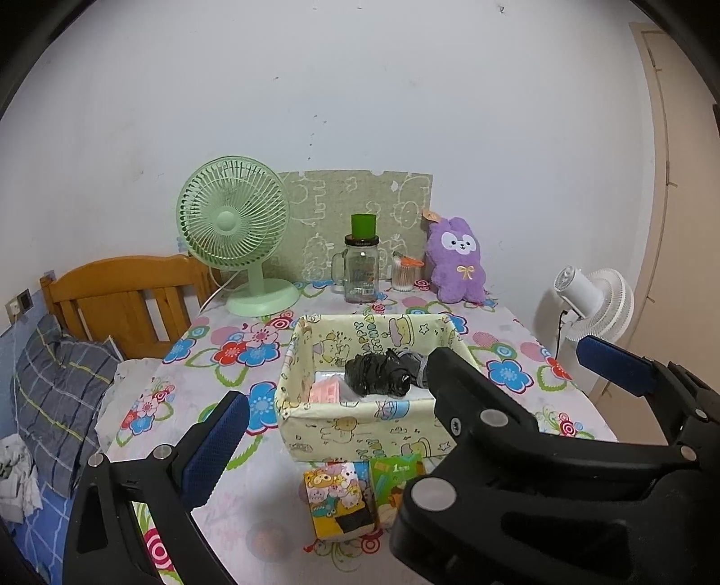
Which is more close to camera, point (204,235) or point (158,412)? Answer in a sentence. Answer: Of point (204,235) and point (158,412), nearest the camera position is point (158,412).
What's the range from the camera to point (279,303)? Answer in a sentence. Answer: From the lens, point (279,303) is about 0.576 m away.
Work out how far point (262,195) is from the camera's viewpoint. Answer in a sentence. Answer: Point (262,195) appears at a camera distance of 0.414 m.
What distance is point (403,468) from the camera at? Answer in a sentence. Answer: Point (403,468) sits 0.238 m from the camera.
